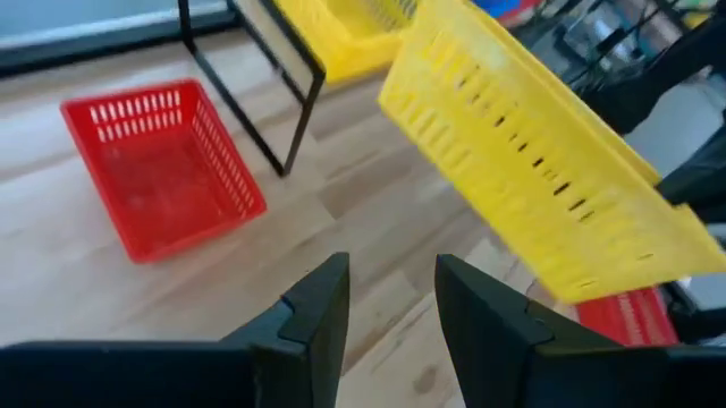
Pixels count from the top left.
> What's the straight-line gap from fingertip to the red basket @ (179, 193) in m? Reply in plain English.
Straight-line range from the fingertips to the red basket @ (179, 193): 0.317 meters.
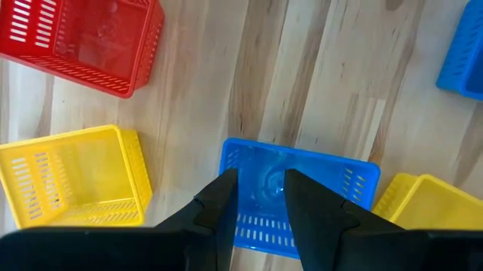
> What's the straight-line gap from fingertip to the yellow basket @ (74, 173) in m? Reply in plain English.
Straight-line range from the fingertips to the yellow basket @ (74, 173): 0.319 meters.
